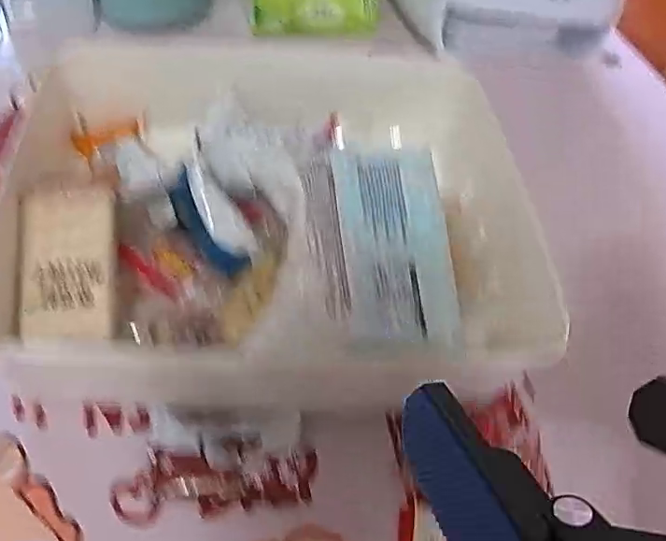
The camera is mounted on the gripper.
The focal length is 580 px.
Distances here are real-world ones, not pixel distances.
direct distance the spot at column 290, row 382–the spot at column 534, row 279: 15.3 cm
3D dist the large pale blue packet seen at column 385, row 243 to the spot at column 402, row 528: 16.0 cm
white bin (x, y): column 268, row 378
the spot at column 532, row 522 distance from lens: 7.7 cm
